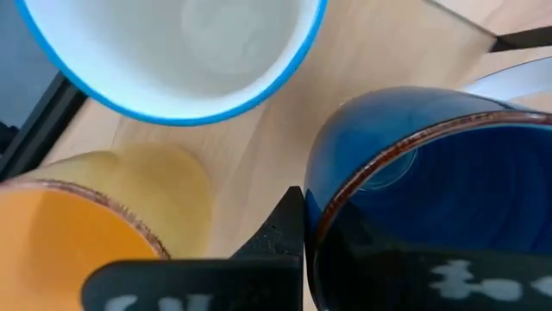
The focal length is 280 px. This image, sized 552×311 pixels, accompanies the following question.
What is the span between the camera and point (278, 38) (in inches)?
6.75

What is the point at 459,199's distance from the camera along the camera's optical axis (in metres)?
0.130

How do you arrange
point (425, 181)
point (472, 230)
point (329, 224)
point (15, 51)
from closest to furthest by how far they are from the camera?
point (329, 224)
point (472, 230)
point (425, 181)
point (15, 51)

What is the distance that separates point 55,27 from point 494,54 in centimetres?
22.6

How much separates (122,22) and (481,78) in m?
0.207

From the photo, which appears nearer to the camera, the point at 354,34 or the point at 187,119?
the point at 187,119

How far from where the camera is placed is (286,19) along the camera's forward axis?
0.554ft

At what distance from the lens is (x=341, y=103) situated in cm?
18.1

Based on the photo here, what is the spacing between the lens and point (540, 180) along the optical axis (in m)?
0.106

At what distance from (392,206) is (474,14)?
14.5cm

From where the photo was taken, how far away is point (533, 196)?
0.357 feet

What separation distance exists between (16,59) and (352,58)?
250 mm

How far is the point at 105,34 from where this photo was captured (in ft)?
0.333

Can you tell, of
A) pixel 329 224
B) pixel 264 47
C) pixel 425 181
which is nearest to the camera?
pixel 329 224

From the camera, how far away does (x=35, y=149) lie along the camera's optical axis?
0.225m

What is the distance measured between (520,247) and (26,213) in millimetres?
205

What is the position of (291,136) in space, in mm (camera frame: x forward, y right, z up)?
(187, 10, 13)

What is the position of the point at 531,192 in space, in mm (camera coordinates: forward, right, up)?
(109, 101, -14)

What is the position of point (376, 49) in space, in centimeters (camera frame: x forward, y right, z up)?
(17.3, 6.3, 6.6)

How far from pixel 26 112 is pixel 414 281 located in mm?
291

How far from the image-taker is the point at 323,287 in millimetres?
80

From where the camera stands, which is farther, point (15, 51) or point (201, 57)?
point (15, 51)
